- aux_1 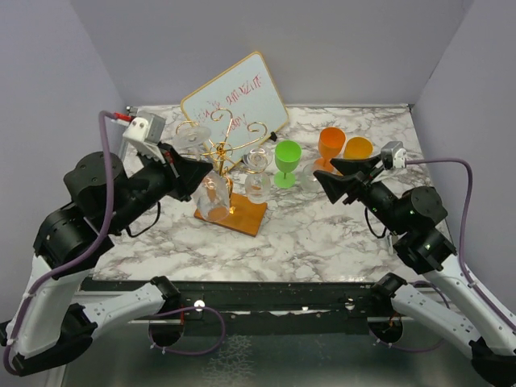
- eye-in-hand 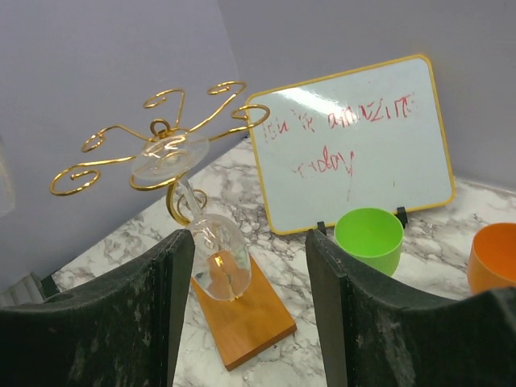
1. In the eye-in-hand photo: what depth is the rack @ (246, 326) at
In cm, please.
48.8 cm
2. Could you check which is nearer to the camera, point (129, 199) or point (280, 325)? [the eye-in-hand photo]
point (280, 325)
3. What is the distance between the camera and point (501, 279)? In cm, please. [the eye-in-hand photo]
30.9 cm
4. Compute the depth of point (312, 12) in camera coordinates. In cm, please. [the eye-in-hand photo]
67.2 cm
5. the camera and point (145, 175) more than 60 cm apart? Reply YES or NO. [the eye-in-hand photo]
NO
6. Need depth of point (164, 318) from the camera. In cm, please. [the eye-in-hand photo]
10.4 cm
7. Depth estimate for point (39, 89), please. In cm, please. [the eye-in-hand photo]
63.0 cm
